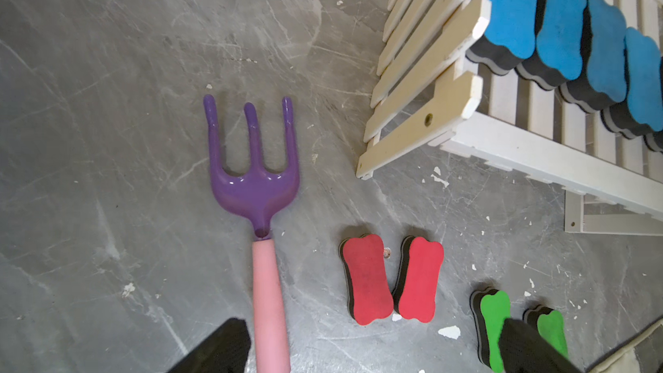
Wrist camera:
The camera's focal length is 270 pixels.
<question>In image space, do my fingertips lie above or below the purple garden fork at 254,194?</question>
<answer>Below.</answer>
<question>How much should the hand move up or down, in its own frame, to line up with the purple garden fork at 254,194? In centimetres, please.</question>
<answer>Down 2.5 centimetres.</answer>
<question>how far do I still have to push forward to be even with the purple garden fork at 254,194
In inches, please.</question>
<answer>About 5.5 inches.</answer>
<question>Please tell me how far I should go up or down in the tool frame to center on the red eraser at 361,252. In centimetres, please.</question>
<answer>Down 7.4 centimetres.</answer>
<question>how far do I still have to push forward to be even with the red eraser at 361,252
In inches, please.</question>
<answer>About 5.0 inches.</answer>
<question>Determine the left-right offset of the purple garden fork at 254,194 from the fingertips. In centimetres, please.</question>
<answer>Left 9.9 centimetres.</answer>
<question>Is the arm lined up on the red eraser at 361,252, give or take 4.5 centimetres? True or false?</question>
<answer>False.</answer>
